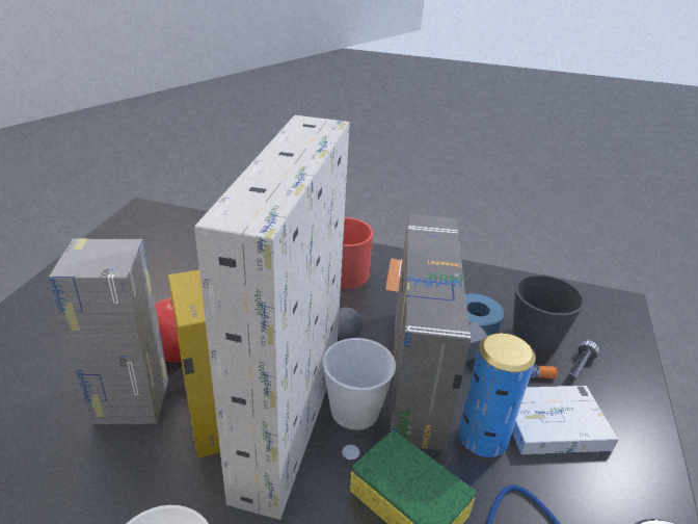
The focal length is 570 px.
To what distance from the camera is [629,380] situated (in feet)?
2.379

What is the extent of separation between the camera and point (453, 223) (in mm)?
702

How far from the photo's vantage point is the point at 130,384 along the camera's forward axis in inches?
23.06

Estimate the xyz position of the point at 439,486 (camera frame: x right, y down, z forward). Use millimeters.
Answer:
(84, 209, 539)

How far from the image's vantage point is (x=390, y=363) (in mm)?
625

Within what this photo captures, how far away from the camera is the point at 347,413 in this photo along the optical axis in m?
0.615

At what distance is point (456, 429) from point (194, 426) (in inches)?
11.25

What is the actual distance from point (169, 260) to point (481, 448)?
0.541 meters

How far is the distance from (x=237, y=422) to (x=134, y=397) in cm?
18.2

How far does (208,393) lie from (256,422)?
9.6 centimetres

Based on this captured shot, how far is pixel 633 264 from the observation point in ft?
7.615

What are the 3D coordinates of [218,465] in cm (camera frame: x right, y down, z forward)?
(-13.5, 21.0, 58.5)

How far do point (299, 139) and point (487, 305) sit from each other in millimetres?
419

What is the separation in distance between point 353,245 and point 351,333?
0.447 feet

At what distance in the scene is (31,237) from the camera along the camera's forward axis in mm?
2254

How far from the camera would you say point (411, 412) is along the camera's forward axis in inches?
23.20

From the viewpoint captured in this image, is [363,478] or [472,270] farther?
[472,270]

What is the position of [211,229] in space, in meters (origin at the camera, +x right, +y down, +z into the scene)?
(-0.090, -0.021, 0.371)

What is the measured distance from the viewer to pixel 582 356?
0.733 metres

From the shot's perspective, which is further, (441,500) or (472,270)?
(472,270)
